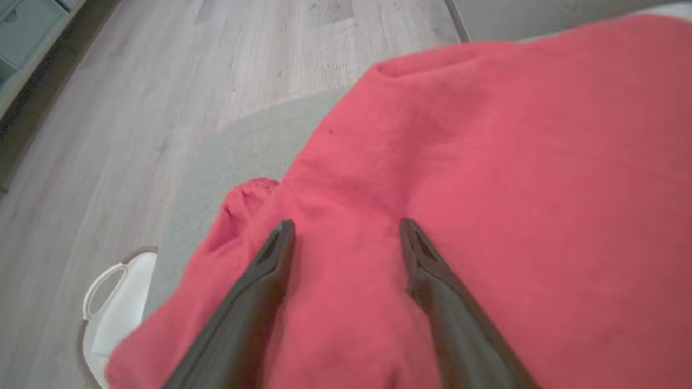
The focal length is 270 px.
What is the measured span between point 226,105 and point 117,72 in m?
0.763

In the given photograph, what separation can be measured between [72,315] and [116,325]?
1.236 ft

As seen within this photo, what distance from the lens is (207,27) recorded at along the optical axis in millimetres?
1093

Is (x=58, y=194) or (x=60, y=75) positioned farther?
(x=60, y=75)

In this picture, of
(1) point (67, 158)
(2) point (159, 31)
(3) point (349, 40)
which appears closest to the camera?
(3) point (349, 40)

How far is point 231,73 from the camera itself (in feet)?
2.988

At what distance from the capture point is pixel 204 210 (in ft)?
0.719

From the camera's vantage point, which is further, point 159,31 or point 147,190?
point 159,31

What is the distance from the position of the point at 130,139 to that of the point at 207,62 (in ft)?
1.293

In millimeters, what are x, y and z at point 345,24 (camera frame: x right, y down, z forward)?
(-3, -611, 869)

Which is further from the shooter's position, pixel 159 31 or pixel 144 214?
pixel 159 31

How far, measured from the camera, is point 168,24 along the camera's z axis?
3.962 feet

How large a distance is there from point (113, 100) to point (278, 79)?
0.772 metres

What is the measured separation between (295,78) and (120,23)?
4.521 ft

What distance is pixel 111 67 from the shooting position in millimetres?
1181

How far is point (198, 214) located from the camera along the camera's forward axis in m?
0.220

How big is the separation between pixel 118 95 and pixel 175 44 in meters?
0.322

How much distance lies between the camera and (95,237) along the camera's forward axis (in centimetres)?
75.3

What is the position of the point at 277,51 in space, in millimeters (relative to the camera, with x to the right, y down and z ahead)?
(-239, -536, 899)

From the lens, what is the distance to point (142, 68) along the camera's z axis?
109.5 centimetres

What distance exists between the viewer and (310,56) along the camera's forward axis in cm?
84.4

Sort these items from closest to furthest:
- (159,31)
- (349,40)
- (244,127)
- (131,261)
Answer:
(244,127), (131,261), (349,40), (159,31)

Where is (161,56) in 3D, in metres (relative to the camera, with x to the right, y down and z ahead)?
(-0.787, -0.641, 1.092)
